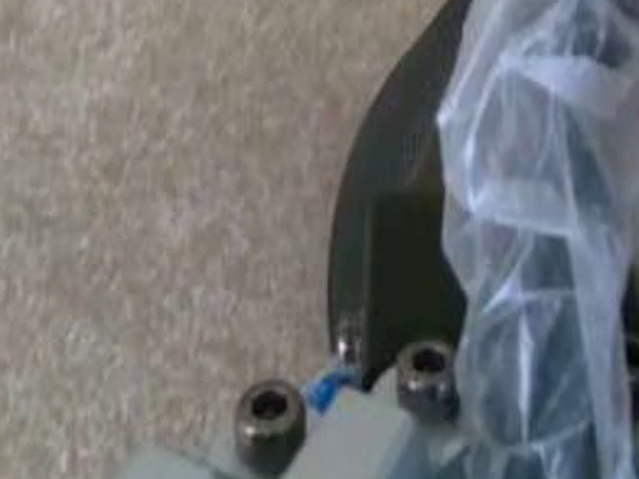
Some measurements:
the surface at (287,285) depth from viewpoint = 40.9 cm
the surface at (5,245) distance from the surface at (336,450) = 34.4 cm
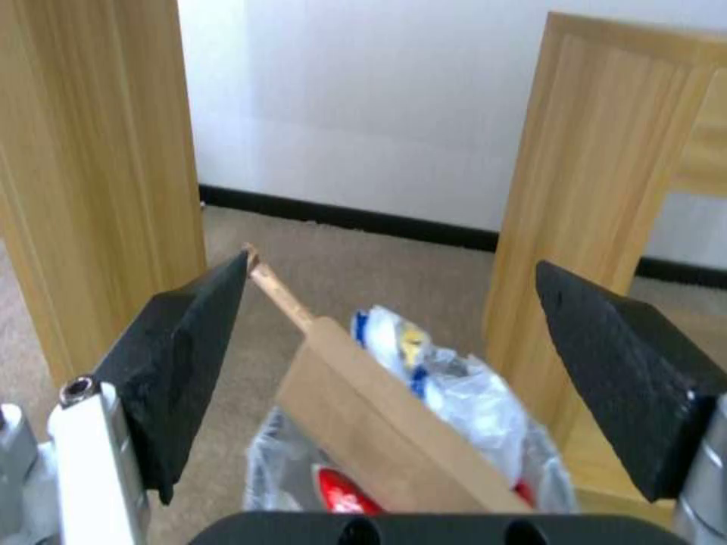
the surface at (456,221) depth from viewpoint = 107.0 cm
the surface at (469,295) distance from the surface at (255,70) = 72.2 cm
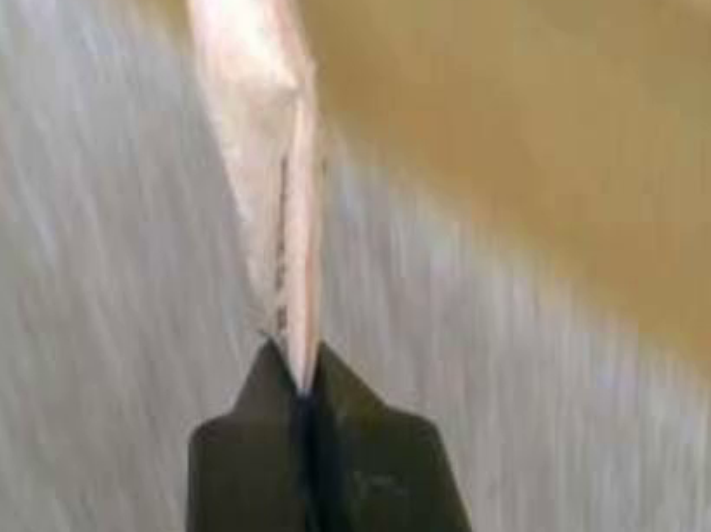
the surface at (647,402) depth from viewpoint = 30.0 cm
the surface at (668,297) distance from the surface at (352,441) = 19.3 cm
